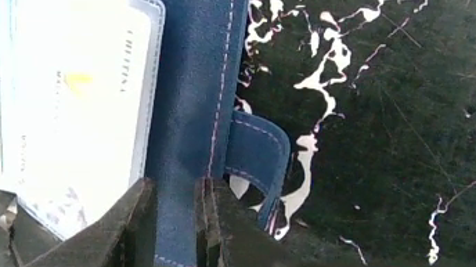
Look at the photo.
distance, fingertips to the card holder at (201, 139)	2.4 cm.
